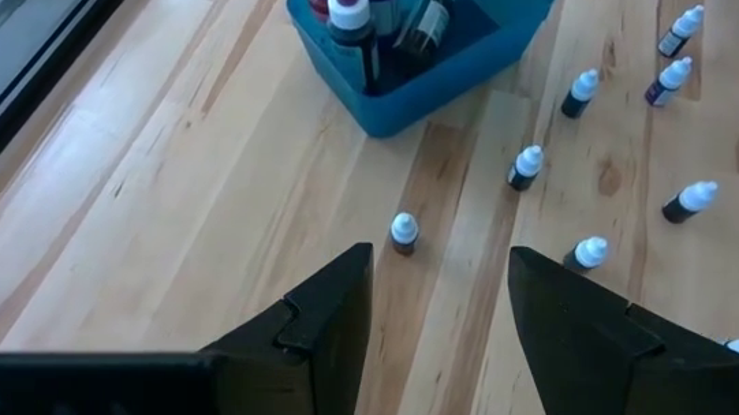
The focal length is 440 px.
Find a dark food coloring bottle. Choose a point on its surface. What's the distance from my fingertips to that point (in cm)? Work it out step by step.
Where the fingertips would meet: pixel (449, 268), depth ≈ 11.0 cm
Dark food coloring bottle: pixel (695, 198), depth ≈ 30.5 cm
Ahead = object depth - fingertip depth = 30.5 - 11.0 = 19.5 cm
Right of the fingertips ≈ 18.9 cm
Down from the fingertips ≈ -1.4 cm
Total distance = sqrt(ahead^2 + right^2 + down^2) = sqrt(19.5^2 + 18.9^2 + (-1.4)^2) = 27.2 cm
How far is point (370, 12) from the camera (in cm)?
33.9
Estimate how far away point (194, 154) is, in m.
0.35
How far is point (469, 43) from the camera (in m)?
0.40
